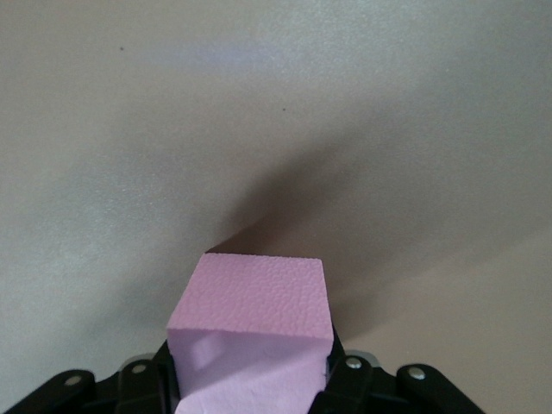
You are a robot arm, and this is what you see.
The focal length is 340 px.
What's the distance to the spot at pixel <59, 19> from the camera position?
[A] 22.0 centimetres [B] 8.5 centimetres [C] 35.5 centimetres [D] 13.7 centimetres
D
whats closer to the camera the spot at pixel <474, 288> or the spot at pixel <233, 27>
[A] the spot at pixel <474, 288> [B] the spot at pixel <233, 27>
B
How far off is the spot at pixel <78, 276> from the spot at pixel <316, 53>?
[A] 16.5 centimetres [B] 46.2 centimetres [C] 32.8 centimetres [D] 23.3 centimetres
A
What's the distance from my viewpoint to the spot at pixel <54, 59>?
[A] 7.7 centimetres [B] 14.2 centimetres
B
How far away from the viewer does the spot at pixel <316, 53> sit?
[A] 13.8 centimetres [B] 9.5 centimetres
A
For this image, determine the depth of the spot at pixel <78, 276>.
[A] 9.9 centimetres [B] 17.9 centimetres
B
